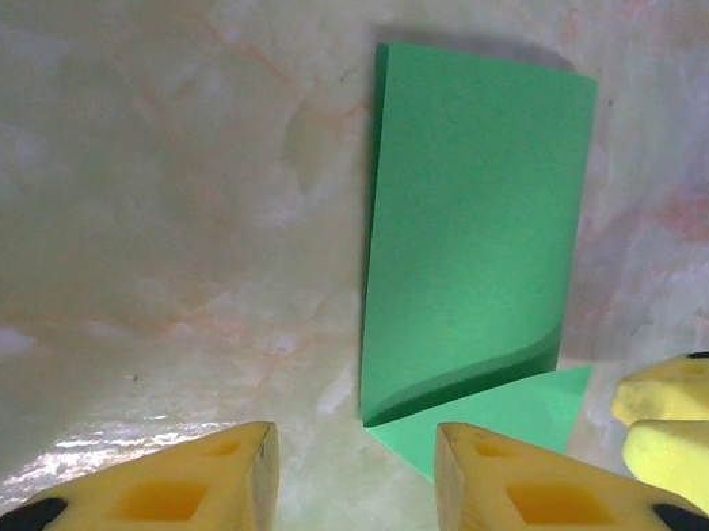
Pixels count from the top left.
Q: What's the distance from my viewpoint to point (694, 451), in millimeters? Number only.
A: 154
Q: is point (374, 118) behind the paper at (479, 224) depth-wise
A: nope
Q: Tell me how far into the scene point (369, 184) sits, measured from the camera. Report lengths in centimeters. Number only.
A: 13.7
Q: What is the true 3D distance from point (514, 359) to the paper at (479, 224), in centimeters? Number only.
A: 5.8
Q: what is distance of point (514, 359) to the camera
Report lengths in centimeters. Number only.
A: 19.6
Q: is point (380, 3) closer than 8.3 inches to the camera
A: yep
